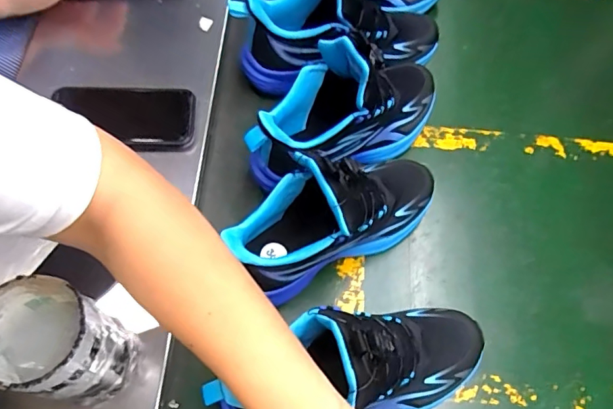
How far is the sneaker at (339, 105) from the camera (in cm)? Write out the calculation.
Opposite edges: (244, 137), (435, 89)
Real span across the line of sight ~ 21.3 cm
Span in pixels = sqrt((435 - 244)**2 + (137 - 89)**2) = 197 px
Focal length ~ 470 px
Depth = focal length * real span / span in pixels = 470 * 21.3 / 197 = 50.8 cm
